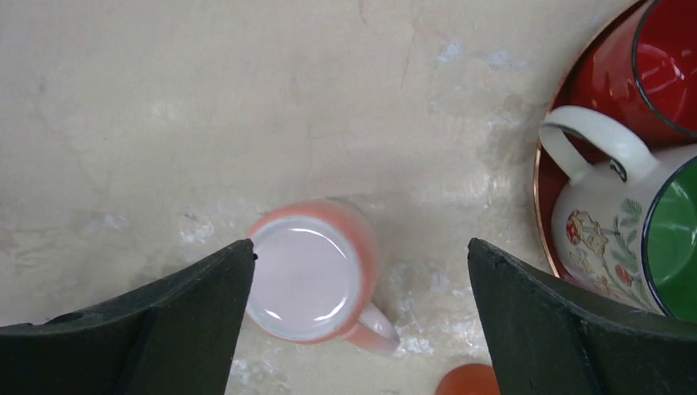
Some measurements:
Operator: I want to know how far the surface at (602,134) is from the camera.
Robot: Approx. 187 mm
Operator: I want to know how far the surface at (691,142) is from the camera.
Robot: Approx. 191 mm
Operator: I want to know how far the surface at (492,251) is from the camera.
Robot: Approx. 122 mm
Operator: I want to know how far the surface at (683,268) is from the camera.
Robot: Approx. 257 mm
Operator: I want to know how far the surface at (523,45) is from the camera.
Robot: Approx. 282 mm
Operator: I want to know how far the surface at (283,70) is from the camera.
Robot: Approx. 305 mm
Operator: Depth estimate for the surface at (111,56), please.
Robot: Approx. 324 mm
Operator: In the actual world, the surface at (602,134) is how far from the surface at (492,251)?
Robot: Approx. 116 mm
